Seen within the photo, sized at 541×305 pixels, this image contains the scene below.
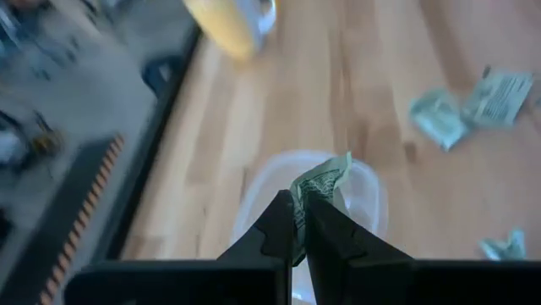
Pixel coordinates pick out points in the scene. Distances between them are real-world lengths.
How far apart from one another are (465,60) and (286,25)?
227 millimetres

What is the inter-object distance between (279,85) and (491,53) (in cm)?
19.9

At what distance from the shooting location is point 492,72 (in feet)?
0.729

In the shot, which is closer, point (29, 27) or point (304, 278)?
point (304, 278)

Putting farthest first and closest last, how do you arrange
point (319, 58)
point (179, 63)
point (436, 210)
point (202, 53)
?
point (202, 53) > point (179, 63) > point (319, 58) > point (436, 210)

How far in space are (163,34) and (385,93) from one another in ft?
9.966

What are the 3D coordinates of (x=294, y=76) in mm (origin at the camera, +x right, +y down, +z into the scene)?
(25, -91, 315)

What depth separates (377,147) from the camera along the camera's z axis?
0.227 metres

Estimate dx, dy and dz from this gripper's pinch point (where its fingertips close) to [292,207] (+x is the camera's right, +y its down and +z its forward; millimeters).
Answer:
(-4, -2, -19)

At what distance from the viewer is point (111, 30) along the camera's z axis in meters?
3.452

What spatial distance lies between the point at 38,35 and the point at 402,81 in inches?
194.01

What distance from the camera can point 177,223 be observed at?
10.50 inches

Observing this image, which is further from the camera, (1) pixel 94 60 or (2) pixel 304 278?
(1) pixel 94 60

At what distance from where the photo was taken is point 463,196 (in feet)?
0.600

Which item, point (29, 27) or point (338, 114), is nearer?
point (338, 114)

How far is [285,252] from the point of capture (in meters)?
0.061

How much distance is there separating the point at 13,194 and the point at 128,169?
2749 millimetres

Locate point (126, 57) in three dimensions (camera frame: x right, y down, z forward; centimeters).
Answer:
(-154.0, -102.9, 285.1)

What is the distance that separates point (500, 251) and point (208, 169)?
243 millimetres

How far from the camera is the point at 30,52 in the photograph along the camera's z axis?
349.0cm

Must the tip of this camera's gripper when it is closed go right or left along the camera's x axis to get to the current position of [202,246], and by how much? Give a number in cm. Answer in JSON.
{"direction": "left", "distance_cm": 7.3}

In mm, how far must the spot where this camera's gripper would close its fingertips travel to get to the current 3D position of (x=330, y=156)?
138

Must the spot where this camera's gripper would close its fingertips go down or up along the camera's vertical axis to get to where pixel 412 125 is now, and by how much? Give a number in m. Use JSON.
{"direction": "up", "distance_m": 0.043}

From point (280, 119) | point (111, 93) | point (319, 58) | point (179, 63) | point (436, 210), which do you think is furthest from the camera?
point (111, 93)

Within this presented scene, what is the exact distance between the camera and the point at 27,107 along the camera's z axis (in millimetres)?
3065

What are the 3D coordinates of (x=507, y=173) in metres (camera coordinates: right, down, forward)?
(0.156, 0.012, 0.180)

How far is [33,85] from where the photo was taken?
3.388m
